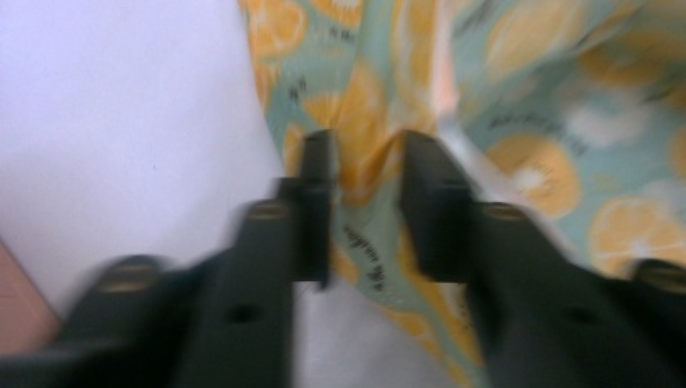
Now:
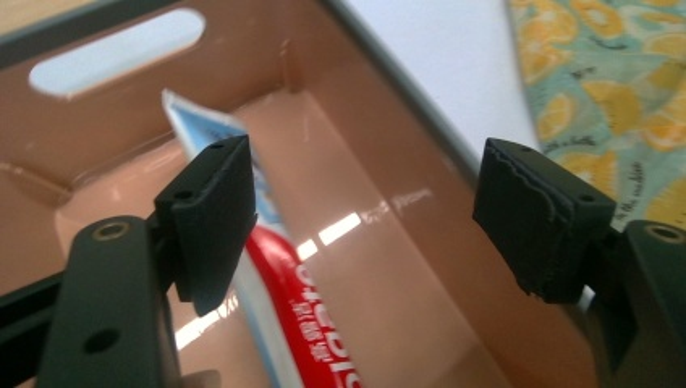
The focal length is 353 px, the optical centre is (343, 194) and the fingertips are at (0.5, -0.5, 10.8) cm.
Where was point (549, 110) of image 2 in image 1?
[287, 148]
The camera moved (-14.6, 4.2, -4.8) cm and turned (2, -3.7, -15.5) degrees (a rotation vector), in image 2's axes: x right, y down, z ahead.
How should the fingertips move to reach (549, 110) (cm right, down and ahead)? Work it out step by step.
Match in image 1: (287, 148)
Lens distortion: small
With the camera's turn undone = (287, 148) rotated by (-2, 3.7, 15.5) degrees = (323, 151)
Disparity in x = 323 - 549 = -226 px
Pixels from centre = 323 - 343 = -20 px
Depth = (focal length * move right - pixels from centre * move ahead) / disparity = (353 * (-14.6) - (-20) * (-4.8)) / (-226) = (-5153.8 - 96) / (-226) = -5249.8 / (-226) = 23.2 cm
Right of the camera: about 13.7 cm
Down from the camera: about -5.6 cm
Offset = (right, down, depth) - fingertips = (13.7, -5.6, 23.2) - (0.5, -0.5, 10.8) = (13.2, -5.1, 12.4) cm
If I closed now, would that point be between the fingertips? no
